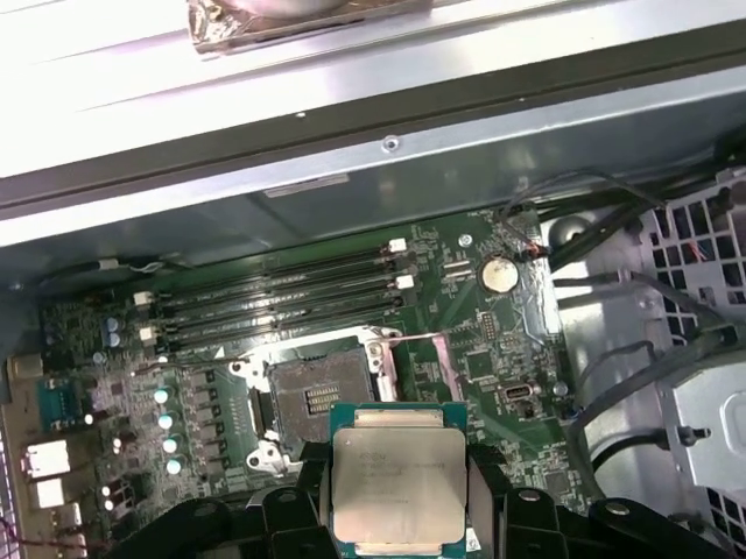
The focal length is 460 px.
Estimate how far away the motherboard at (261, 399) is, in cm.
26.5
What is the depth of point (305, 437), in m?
0.27
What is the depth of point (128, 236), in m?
0.20
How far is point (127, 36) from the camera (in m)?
0.31
